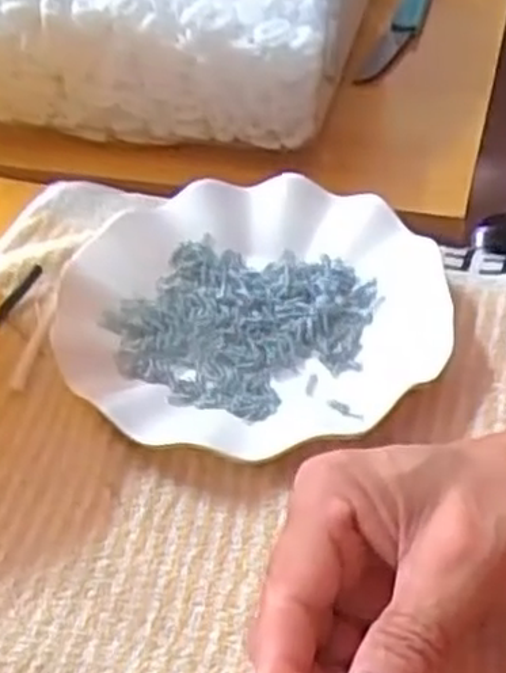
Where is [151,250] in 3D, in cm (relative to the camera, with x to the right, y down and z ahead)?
(-5.2, -4.3, 47.4)

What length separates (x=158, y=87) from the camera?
0.535 meters

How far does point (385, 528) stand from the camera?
0.276 meters

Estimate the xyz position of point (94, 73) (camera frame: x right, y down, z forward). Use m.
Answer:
(-0.091, -0.149, 0.539)

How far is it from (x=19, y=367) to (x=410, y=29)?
1.300 feet

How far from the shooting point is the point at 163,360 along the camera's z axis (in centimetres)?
42.9

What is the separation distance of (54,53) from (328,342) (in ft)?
0.798

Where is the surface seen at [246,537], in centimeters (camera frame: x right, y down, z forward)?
(-0.3, 8.3, 36.4)

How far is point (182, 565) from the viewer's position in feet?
1.170

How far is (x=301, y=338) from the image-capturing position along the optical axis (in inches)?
16.95

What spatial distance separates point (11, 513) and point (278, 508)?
0.114m

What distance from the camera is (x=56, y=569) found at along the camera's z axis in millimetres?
361

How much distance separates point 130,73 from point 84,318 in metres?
0.169

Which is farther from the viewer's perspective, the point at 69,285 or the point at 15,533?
the point at 69,285

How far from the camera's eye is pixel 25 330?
46.4 centimetres

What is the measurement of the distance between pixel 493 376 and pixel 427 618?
187 millimetres

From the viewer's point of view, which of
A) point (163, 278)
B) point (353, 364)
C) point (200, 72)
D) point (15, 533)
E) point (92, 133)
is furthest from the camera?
point (92, 133)

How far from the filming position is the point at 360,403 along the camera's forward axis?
38.9cm

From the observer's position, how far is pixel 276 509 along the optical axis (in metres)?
0.372

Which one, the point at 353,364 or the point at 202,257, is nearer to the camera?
the point at 353,364

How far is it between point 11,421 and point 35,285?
0.089 meters

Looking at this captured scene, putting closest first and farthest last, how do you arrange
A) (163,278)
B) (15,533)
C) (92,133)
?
(15,533), (163,278), (92,133)

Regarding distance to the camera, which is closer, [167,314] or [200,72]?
[167,314]
